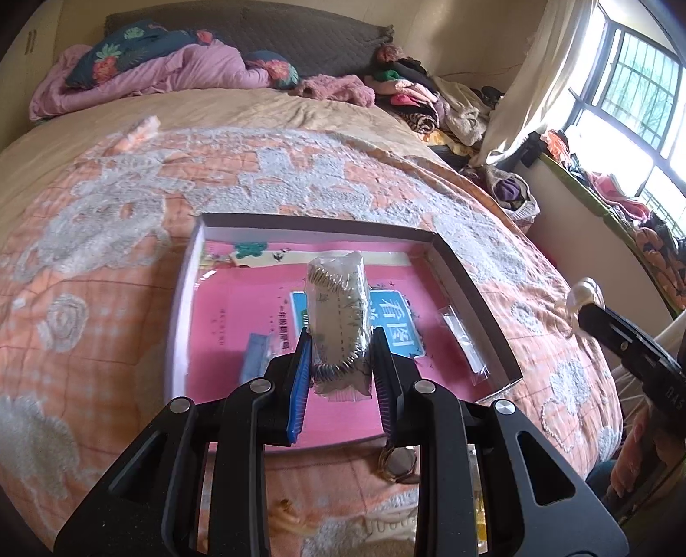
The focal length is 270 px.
Is the spot at [181, 119] nearer to the camera than the point at pixel [340, 329], or the other way round? Answer: I'd say the point at pixel [340, 329].
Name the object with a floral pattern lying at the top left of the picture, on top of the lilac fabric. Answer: It is dark teal bedding with a floral pattern.
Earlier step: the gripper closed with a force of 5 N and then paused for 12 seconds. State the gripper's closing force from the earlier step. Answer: 5 N
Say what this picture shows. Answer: It shows a gripper holding a small clear packet over an open pink-lined box on a bed in a bedroom.
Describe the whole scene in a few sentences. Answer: A black two-fingered gripper holds a clear plastic packet with a coiled, springy-looking item inside, above a shallow box with a pink interior. The box sits on a bed covered with a peach and white patterned spread, with bedding and piled clothes towards the back. Light comes in through a window on the right, and part of another black device and a hand show at the right edge.
